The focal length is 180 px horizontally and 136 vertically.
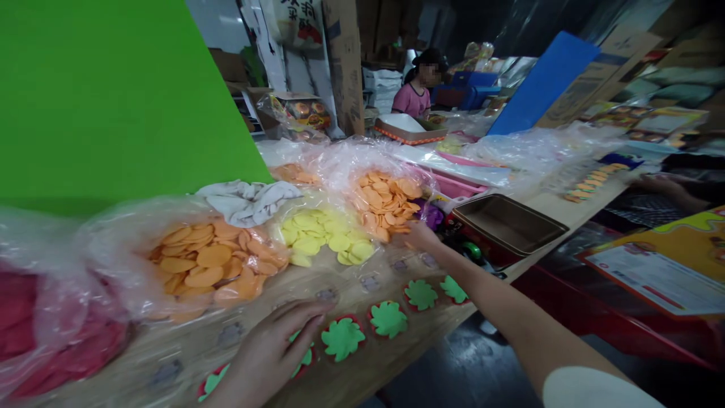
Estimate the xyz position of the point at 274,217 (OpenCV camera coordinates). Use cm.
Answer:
(-20.6, 4.4, 39.9)

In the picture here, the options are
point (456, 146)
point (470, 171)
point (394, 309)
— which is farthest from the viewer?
point (456, 146)

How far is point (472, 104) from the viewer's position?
201.9 cm

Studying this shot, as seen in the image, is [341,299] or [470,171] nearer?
[341,299]

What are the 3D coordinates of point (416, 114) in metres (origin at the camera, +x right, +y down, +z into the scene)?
(0.422, -0.991, 1.510)

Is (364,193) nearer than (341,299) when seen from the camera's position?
No

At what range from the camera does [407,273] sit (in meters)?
0.43

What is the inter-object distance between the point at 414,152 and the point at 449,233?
1.390 ft

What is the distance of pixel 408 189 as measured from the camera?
0.58 m

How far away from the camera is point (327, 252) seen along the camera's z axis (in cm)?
47.2

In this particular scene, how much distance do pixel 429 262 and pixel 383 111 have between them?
12.041 feet

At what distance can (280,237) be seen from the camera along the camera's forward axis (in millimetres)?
419

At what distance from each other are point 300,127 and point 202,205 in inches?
27.18

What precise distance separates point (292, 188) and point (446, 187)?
1.504 ft

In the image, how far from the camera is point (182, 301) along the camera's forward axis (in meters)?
0.35

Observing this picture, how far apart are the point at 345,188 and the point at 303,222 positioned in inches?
6.55

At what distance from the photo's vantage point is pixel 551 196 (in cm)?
76.0

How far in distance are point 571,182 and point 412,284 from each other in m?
1.07

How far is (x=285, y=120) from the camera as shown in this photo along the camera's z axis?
87.5 cm

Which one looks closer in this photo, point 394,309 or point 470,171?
point 394,309

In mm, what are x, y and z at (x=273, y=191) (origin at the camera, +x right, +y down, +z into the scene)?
(-195, -30, 373)

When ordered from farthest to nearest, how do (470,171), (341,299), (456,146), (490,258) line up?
(456,146)
(470,171)
(490,258)
(341,299)

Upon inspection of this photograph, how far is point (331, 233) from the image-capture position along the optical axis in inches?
19.60
